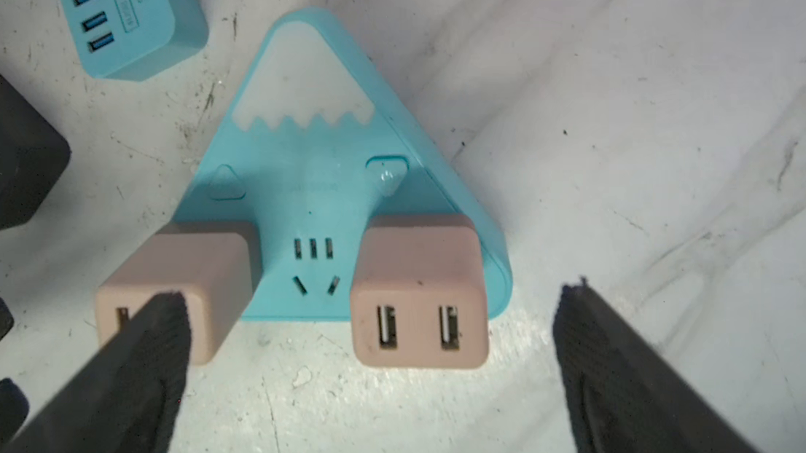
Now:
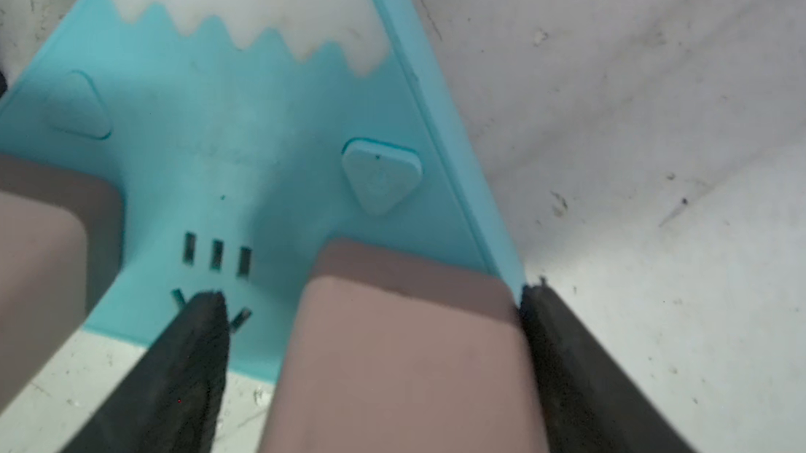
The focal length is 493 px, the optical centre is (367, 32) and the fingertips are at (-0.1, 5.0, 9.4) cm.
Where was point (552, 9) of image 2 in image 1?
[372, 42]
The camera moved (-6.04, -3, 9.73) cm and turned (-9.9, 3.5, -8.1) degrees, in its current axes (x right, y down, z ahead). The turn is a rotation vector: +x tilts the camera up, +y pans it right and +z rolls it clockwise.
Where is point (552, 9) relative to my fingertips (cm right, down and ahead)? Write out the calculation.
In image 1: (372, 42)
Lens distortion: small
Corrected for the turn = (372, 42) rotated by (9.9, -3.5, 8.1) degrees = (346, -45)
Shift in x = 346 − 552 = -206 px
Pixels from centre = 346 − 367 = -21 px
Depth = (focal length × move right − pixels from centre × move ahead) / shift = (493 × (-6.04) − (-21) × 9.73) / (-206) = (-2977.72 − (-204.33)) / (-206) = -2773.39 / (-206) = 13.5 cm
Right of the camera = (x − centre x) × depth / focal length = (552 − 367) × 13.5 / 493 = 5.1 cm
Down from the camera = (y − centre y) × depth / focal length = (9 − 32) × 13.5 / 493 = -0.6 cm
Offset = (right, down, depth) − fingertips = (5.1, -0.6, 13.5) − (-0.1, 5.0, 9.4) = (5.2, -5.6, 4.1) cm
If I closed now, would that point be between the fingertips? no
